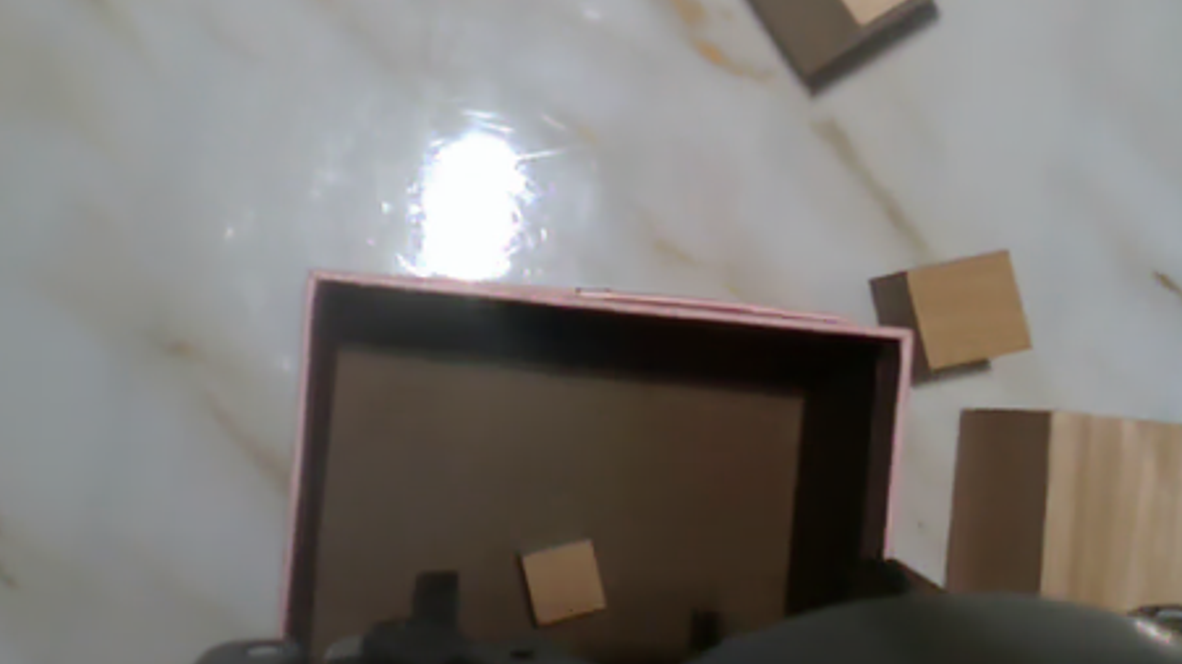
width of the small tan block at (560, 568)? 2.1 centimeters.
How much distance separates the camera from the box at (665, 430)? 35.7 centimeters.
